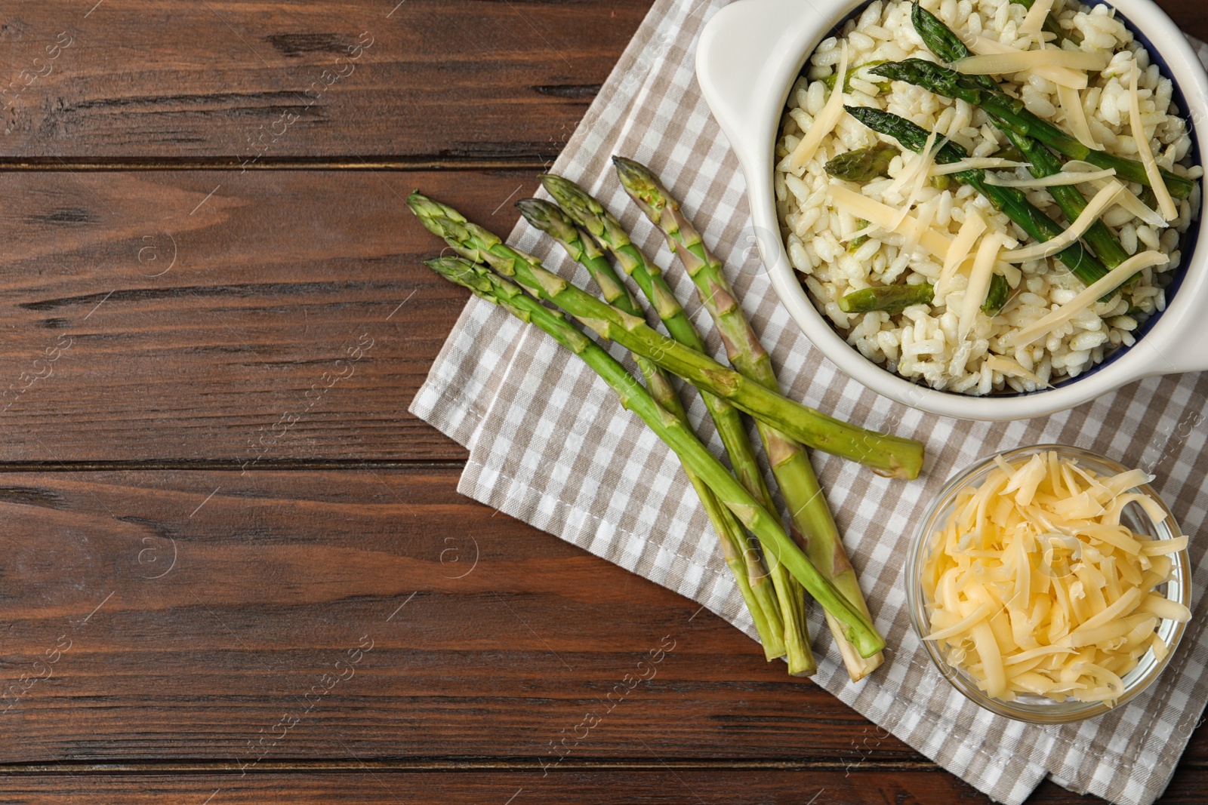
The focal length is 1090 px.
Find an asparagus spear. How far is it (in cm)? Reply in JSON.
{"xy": [761, 374], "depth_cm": 38.7}
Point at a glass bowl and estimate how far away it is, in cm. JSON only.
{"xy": [1129, 519], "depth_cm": 37.2}
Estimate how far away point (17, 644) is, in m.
0.415
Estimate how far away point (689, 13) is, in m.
0.395
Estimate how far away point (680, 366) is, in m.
0.383
